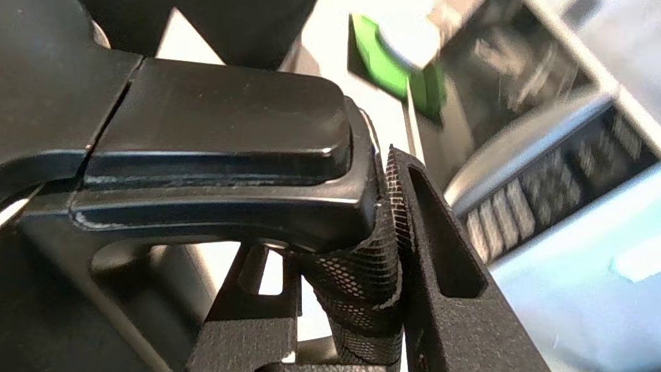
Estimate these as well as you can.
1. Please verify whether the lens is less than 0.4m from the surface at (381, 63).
No.
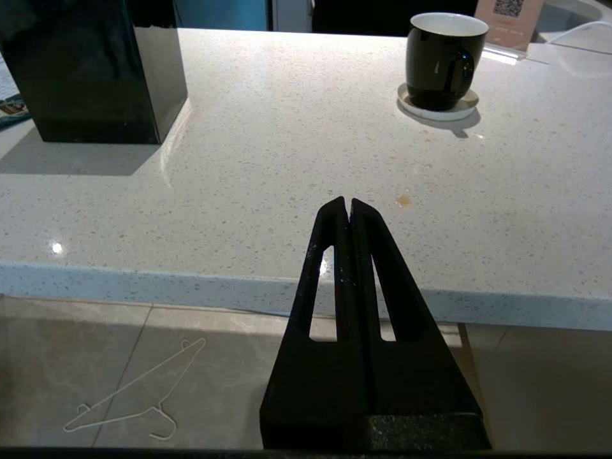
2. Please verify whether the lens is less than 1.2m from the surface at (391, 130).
Yes.
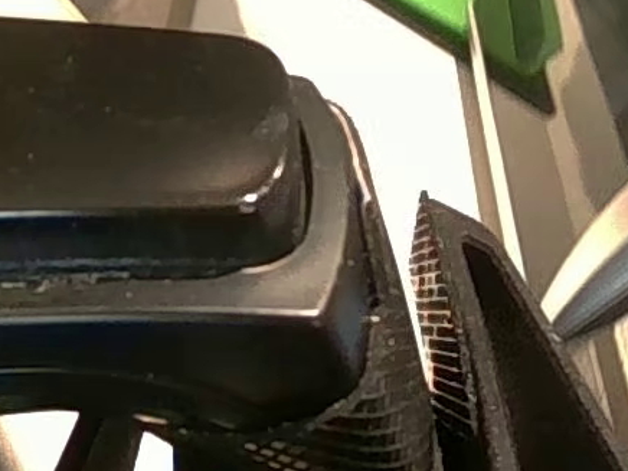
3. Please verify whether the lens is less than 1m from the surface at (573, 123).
Yes.
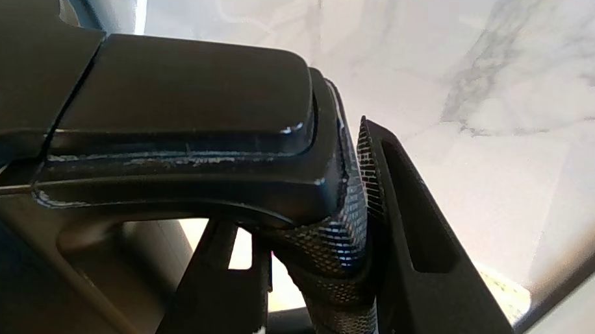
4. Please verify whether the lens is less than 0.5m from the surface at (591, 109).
Yes.
